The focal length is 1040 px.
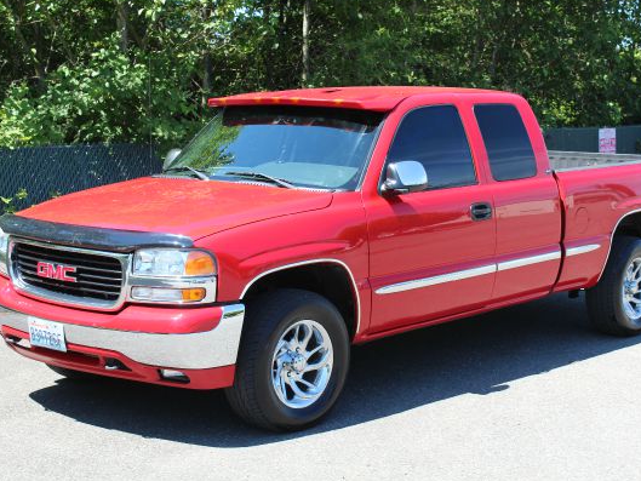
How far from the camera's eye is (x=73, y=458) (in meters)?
5.30

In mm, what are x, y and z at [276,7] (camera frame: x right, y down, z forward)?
(-543, -2901, 13038)

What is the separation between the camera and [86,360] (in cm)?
557

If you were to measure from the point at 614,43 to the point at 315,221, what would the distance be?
13890 mm

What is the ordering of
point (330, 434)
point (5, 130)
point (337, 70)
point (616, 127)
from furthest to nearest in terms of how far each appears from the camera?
point (616, 127) → point (337, 70) → point (5, 130) → point (330, 434)

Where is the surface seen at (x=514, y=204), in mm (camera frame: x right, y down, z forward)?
(1282, -240, 6878)

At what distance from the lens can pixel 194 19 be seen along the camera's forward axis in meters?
11.6

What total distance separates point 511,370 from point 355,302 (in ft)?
5.33

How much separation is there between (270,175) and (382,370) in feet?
5.41

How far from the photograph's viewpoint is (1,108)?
10838mm

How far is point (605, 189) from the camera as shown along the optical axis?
25.1ft

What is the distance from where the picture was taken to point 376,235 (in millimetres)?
6010

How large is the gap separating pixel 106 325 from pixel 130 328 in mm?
150

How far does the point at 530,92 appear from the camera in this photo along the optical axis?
18.4 metres

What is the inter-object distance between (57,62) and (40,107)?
277cm

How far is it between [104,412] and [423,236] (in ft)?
7.03

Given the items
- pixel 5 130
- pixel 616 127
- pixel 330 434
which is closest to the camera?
pixel 330 434

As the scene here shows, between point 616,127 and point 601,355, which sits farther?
point 616,127

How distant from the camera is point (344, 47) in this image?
42.6ft

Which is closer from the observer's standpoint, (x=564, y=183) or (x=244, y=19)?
(x=564, y=183)

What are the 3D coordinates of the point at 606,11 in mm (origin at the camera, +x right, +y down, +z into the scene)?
(5013, -4016, 18196)

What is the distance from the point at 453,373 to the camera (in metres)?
6.97

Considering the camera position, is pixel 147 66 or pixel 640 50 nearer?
pixel 147 66
